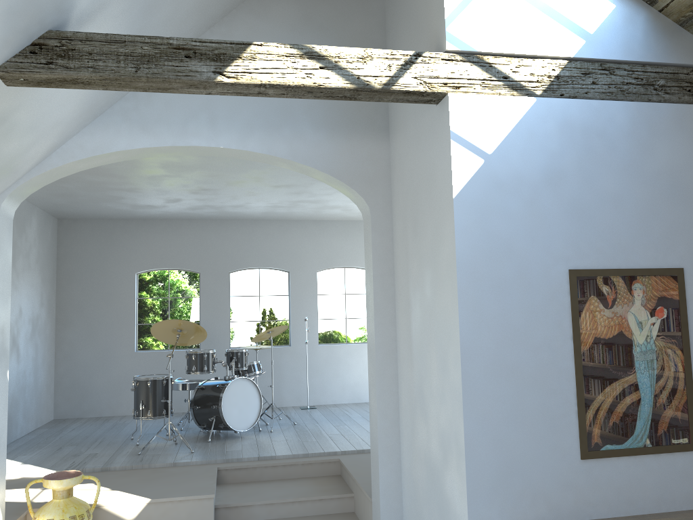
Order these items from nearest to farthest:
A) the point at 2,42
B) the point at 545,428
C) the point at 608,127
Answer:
the point at 2,42 → the point at 545,428 → the point at 608,127

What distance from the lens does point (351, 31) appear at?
15.3 feet

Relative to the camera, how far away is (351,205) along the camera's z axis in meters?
8.55

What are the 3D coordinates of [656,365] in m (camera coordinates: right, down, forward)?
(1.78, 0.61, 3.44)

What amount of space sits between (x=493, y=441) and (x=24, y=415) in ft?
21.3

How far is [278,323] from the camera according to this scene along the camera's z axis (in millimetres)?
9541

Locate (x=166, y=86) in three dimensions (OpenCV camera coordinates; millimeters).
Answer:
(-955, -923, 3190)

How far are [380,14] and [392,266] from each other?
1.99 meters

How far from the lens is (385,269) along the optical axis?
4517mm

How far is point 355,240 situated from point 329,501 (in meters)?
5.20

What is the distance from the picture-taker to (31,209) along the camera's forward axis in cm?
782

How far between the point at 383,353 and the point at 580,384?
1.52 m

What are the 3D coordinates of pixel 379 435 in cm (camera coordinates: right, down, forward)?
(24, 128, 438)

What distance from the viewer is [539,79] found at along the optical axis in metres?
3.50

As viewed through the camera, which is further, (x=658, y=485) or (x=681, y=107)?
(x=681, y=107)

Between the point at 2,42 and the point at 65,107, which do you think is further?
the point at 65,107

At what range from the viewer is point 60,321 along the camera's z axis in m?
8.85

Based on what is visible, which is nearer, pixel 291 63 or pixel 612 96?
pixel 291 63

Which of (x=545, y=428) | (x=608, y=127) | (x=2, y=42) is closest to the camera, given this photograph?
(x=2, y=42)

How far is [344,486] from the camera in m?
5.49

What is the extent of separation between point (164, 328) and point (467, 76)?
4645 millimetres

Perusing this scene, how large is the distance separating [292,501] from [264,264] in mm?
4852

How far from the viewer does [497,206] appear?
3.36 m
